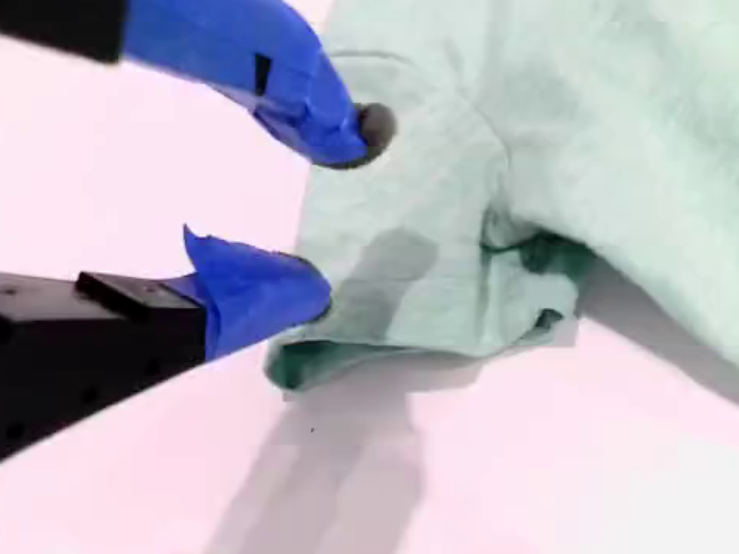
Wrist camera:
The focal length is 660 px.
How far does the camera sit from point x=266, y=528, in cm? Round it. 17 cm
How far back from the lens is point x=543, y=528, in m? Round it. 0.13 m
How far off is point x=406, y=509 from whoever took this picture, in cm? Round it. 15 cm
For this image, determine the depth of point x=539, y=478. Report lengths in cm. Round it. 14 cm
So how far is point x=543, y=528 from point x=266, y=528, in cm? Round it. 7 cm
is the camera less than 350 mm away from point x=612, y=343 yep
